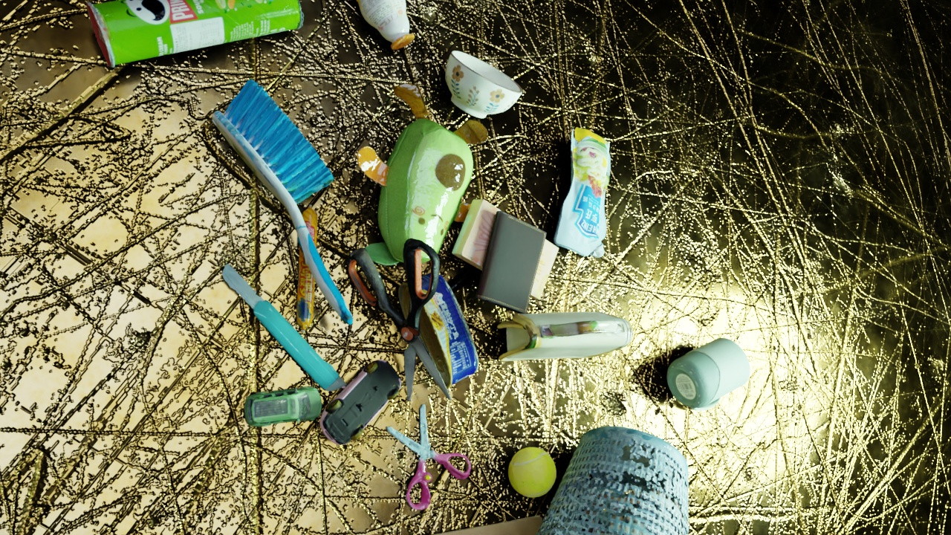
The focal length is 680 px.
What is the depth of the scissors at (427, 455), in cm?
89.5
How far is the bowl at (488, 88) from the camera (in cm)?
96.9
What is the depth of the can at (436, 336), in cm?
89.4
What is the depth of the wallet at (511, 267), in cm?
93.2
